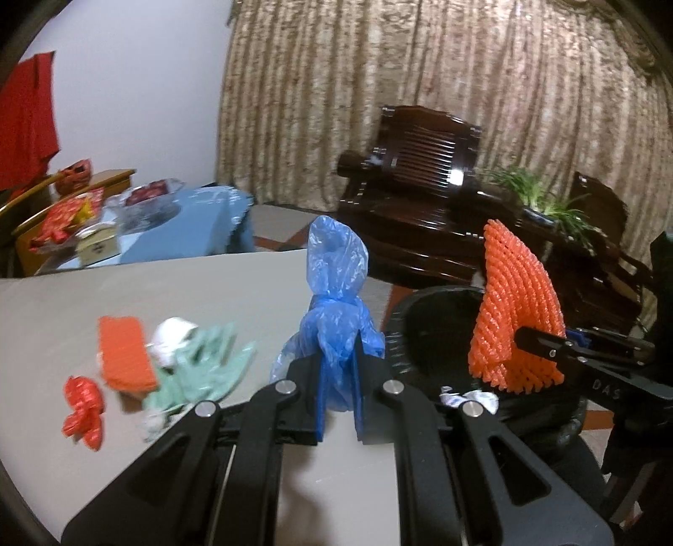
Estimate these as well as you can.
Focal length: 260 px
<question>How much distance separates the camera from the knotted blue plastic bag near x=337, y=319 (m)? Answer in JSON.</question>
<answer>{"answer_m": 0.125}</answer>
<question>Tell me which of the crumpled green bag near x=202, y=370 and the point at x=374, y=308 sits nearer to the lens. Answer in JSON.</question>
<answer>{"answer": "crumpled green bag near x=202, y=370"}</answer>
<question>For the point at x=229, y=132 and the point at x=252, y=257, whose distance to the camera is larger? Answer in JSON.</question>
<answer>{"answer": "point at x=229, y=132"}</answer>
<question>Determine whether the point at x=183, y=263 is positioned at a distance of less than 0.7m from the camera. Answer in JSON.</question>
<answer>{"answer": true}</answer>
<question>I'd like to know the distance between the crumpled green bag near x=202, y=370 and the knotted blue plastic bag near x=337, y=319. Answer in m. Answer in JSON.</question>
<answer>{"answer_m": 0.192}</answer>
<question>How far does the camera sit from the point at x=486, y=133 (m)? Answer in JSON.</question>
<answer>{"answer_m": 1.468}</answer>
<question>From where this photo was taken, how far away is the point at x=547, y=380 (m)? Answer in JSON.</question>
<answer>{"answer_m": 0.135}</answer>
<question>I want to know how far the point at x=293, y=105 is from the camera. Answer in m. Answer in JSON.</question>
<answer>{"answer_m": 1.807}</answer>
